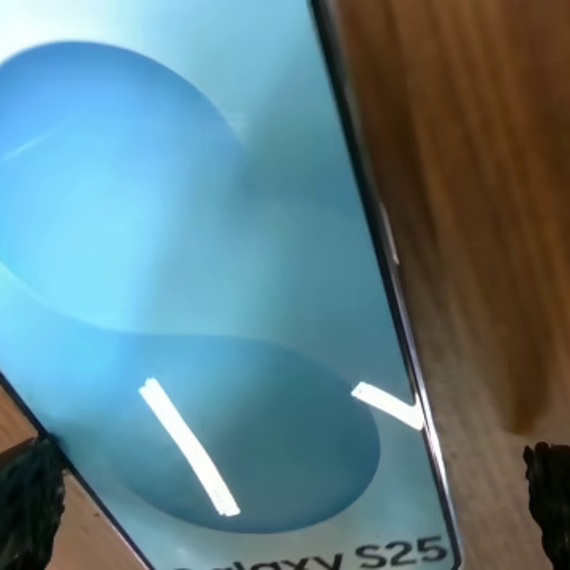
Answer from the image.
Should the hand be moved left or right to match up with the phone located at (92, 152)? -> Left
